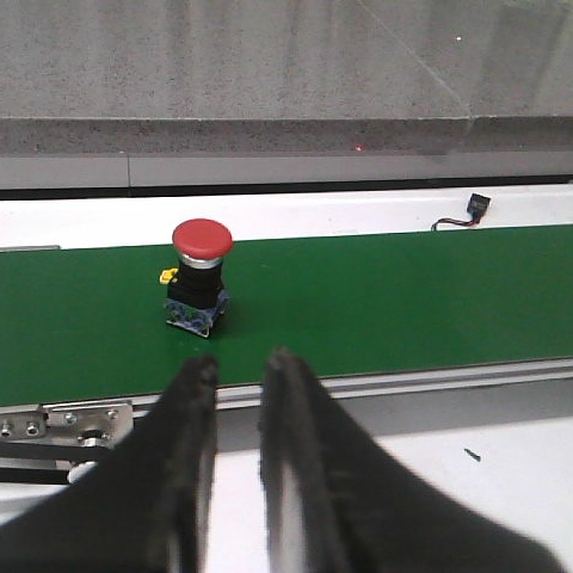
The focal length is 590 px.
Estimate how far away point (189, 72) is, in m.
0.69
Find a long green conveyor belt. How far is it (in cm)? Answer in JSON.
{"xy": [41, 327], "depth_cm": 40.0}
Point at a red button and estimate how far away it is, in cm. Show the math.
Position in the image: (205, 239)
Endpoints: (172, 239), (232, 239)
Apparent size = 232 − 172 = 60 px
Physical size ≈ 3.8 cm
Depth = focal length × physical size ÷ apparent size = 590 × 3.8 ÷ 60 = 37.4 cm
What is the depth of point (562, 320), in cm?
44.3
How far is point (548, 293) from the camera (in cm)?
46.6
